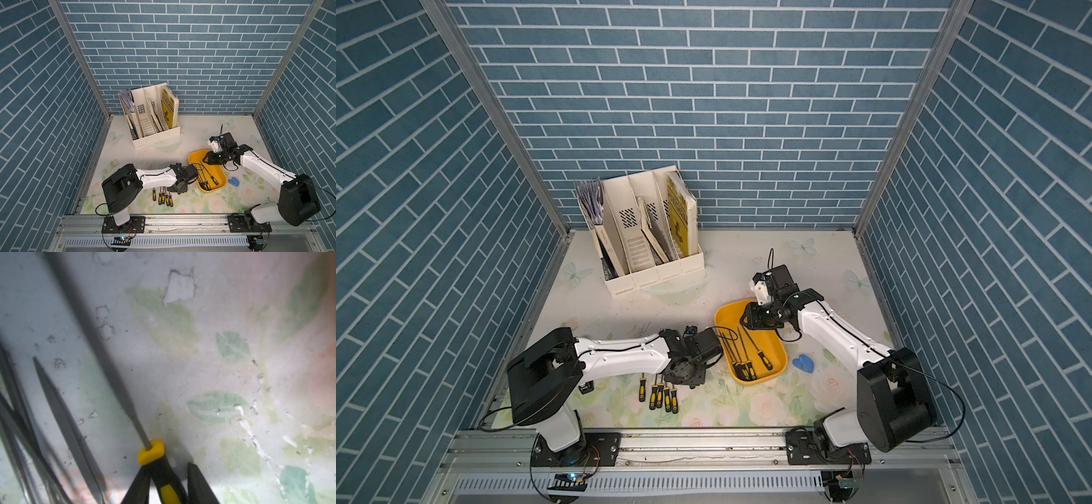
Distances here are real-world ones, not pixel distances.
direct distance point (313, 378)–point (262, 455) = 52 mm.
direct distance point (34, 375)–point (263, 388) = 125 mm.
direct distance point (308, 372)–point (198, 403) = 62 mm.
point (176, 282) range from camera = 67 mm.
